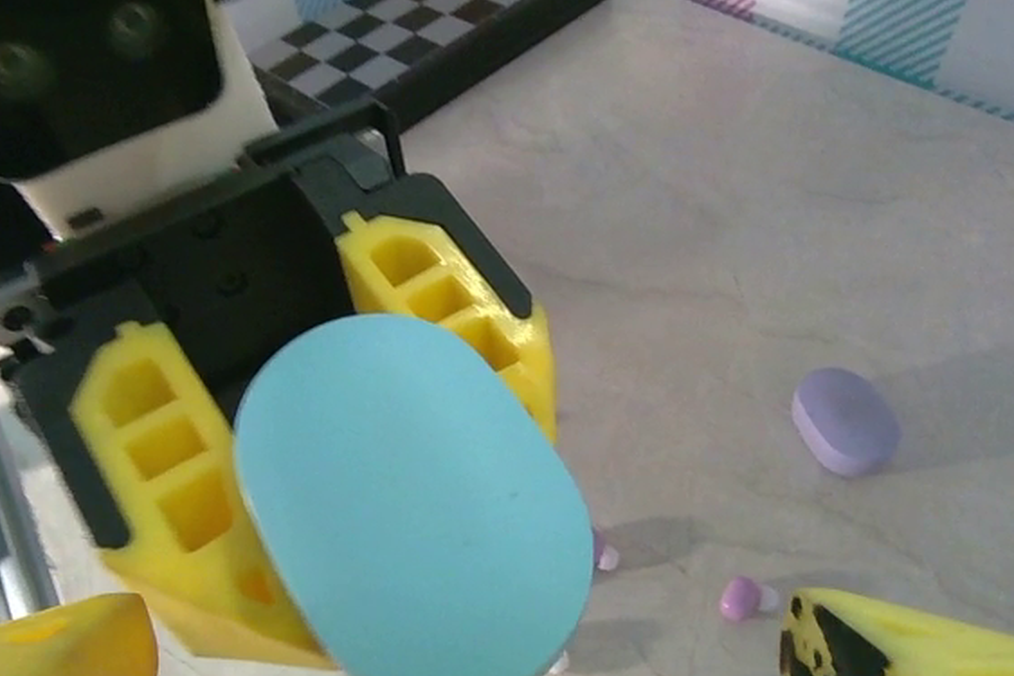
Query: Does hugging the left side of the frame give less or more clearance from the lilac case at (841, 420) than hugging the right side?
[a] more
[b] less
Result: [a] more
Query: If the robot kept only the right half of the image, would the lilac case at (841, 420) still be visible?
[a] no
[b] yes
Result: [b] yes
